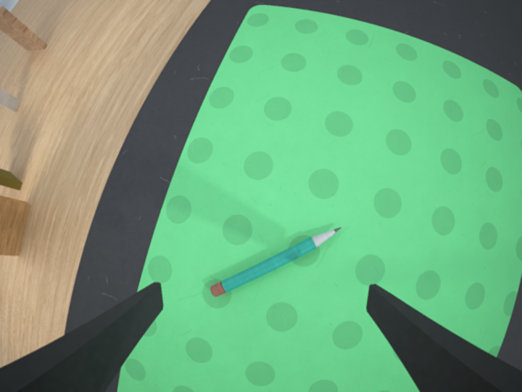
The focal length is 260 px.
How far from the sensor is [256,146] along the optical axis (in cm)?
19.4

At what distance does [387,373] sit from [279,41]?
28.6 cm

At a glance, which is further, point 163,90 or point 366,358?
point 163,90

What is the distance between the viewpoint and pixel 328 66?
0.653 ft

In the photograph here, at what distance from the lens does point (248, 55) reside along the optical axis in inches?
8.33

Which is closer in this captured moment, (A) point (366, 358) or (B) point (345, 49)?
(A) point (366, 358)

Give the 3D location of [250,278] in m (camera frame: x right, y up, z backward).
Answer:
(-0.007, -0.054, -0.168)

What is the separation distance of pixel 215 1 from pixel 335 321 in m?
0.328

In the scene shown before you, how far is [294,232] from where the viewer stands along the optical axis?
0.584ft

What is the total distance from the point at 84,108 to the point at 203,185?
3.939 ft

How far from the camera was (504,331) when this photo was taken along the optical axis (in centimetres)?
13.4

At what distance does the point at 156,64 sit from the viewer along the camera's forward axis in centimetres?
98.0

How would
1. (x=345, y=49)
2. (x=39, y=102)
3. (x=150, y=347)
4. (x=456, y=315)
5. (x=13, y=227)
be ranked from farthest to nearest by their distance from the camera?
(x=39, y=102) > (x=13, y=227) > (x=345, y=49) > (x=150, y=347) > (x=456, y=315)

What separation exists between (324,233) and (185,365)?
0.146 metres

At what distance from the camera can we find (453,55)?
0.609 feet

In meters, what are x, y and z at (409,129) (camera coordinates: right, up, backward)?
(0.117, 0.052, -0.179)

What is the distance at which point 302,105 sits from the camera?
0.195m
